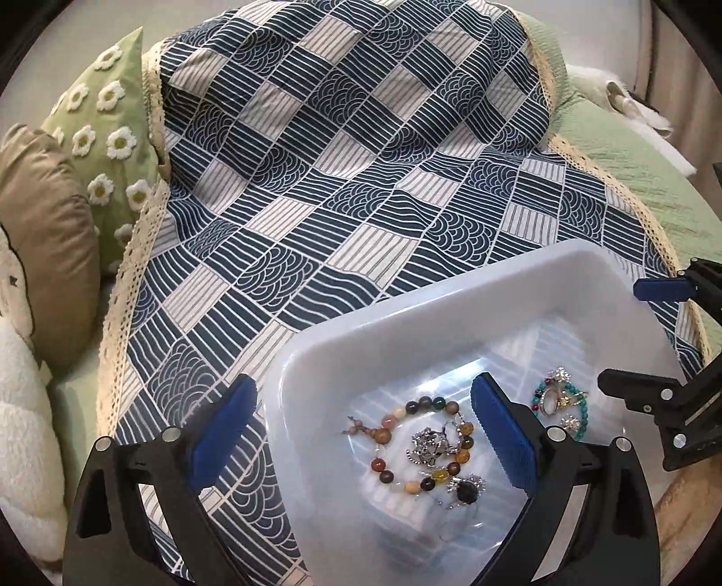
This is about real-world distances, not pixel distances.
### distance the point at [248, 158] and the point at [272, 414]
15.1 inches

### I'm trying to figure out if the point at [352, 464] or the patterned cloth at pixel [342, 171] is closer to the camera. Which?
The point at [352, 464]

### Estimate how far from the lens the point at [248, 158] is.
14.3 inches

